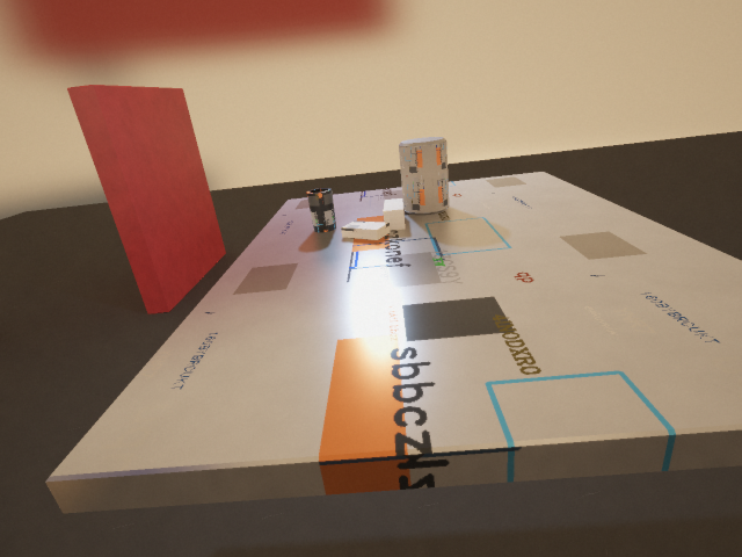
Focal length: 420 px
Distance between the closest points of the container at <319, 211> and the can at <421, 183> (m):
0.115
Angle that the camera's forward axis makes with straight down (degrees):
67
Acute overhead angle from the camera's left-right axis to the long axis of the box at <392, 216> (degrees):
87
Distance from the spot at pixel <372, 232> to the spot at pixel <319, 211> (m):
0.102
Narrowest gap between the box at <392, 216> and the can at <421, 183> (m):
0.010
